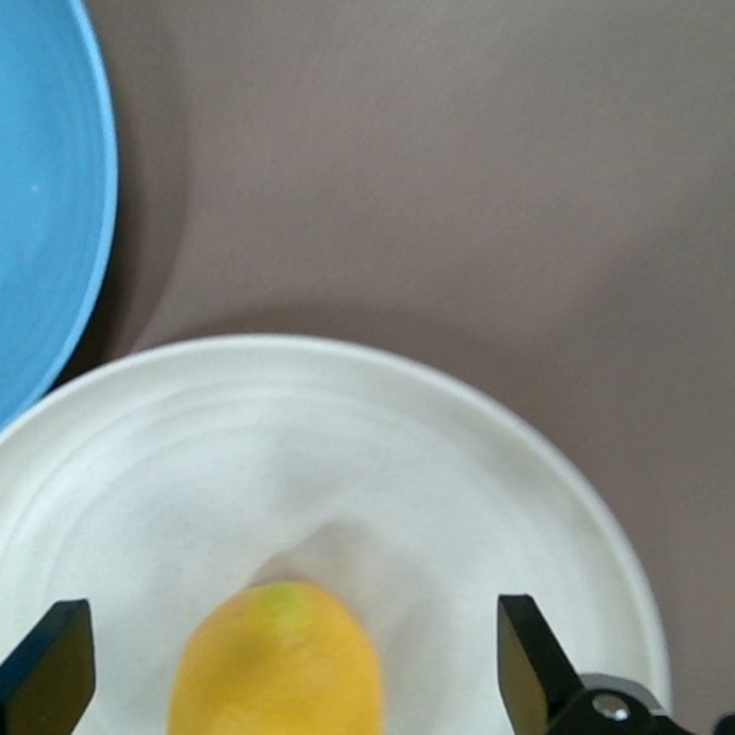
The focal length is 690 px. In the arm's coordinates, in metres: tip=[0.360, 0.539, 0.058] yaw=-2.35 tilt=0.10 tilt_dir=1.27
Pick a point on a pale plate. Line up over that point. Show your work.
Pale plate: pixel (126, 518)
Going straight down, the gripper lands at: (318, 526)
Error right in the picture ≈ -0.060 m
Error up in the picture ≈ 0.002 m
Picture right, in the arm's axes = (cos(yaw), sin(yaw)) = (cos(-2.35), sin(-2.35)) = (-0.703, -0.711)
Picture up, in the arm's axes = (-sin(yaw), cos(yaw)) = (0.711, -0.703)
Move = error right × picture right + error up × picture up = -0.060 × (-0.703, -0.711) + 0.002 × (0.711, -0.703) = (0.044, 0.041) m
Target = tip + move = (0.360, 0.539) + (0.044, 0.041) = (0.404, 0.580) m
Length of the move = √(0.044² + 0.041²) = 0.060 m
Lined up already (within 0.02 m)? 0.060 ≥ 0.02, so no
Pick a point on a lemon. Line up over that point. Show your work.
Lemon: pixel (278, 684)
Going straight down, the gripper lands at: (318, 526)
Error right in the picture ≈ -0.006 m
Error up in the picture ≈ -0.024 m
Picture right, in the arm's axes = (cos(yaw), sin(yaw)) = (cos(-2.35), sin(-2.35)) = (-0.703, -0.711)
Picture up, in the arm's axes = (-sin(yaw), cos(yaw)) = (0.711, -0.703)
Move = error right × picture right + error up × picture up = -0.006 × (-0.703, -0.711) + (-0.024) × (0.711, -0.703) = (-0.013, 0.021) m
Target = tip + move = (0.360, 0.539) + (-0.013, 0.021) = (0.347, 0.560) m
Length of the move = √((-0.013)² + 0.021²) = 0.025 m
Lined up already (within 0.02 m)? 0.025 ≥ 0.02, so no
